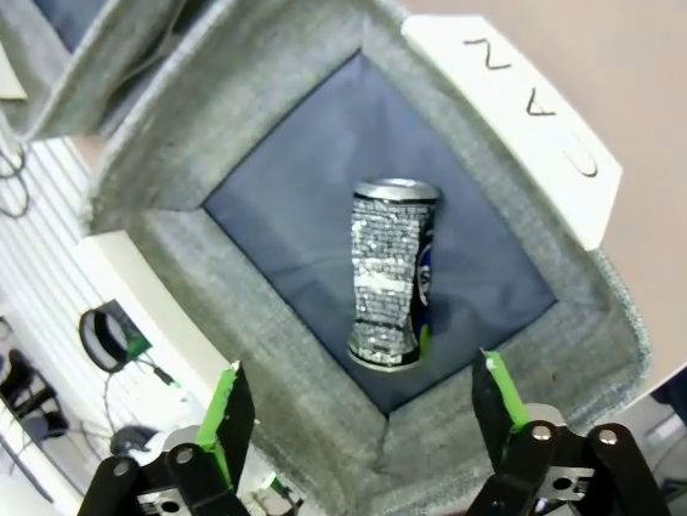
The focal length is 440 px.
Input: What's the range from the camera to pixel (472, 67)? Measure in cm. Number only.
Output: 17.7
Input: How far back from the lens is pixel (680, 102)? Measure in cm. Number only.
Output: 22.8
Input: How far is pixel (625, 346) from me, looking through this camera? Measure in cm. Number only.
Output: 20.6
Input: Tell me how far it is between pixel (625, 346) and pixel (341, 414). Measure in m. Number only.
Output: 0.205
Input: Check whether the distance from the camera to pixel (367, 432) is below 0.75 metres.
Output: Yes.
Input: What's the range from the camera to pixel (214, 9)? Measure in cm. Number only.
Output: 18.7
